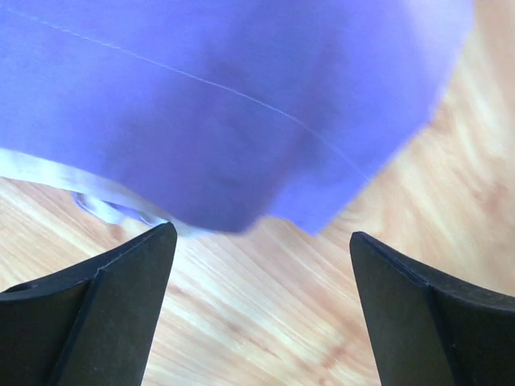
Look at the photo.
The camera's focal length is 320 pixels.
Prompt: gripper to the purple cloth at (225, 105): go left or go right?
Response: left

Prompt: How far does the arm still need to advance before the fingertips are even with the purple cloth at (225, 105)? I need it in mm. Leave out the unit.
Response: 16

